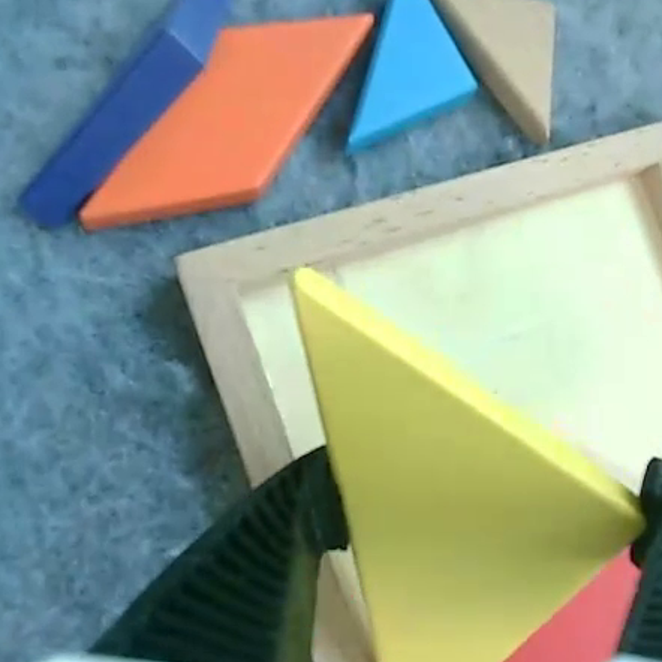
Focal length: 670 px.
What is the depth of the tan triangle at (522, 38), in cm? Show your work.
True size ~ 2.3 cm
Edges: (472, 68), (554, 21)
Size in the image = sqrt((554 - 472)**2 + (68 - 21)**2) = 95 px
Distance from the camera = focal length * true size / size in the image = 670 * 2.3 / 95 = 16.2 cm
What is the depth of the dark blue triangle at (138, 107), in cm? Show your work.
True size ~ 1.0 cm
Edges: (109, 85), (155, 120)
Size in the image = sqrt((155 - 109)**2 + (120 - 85)**2) = 58 px
Distance from the camera = focal length * true size / size in the image = 670 * 1.0 / 58 = 11.6 cm
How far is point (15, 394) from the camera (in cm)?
13.0
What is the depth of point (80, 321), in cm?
13.5
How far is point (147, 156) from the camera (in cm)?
13.3
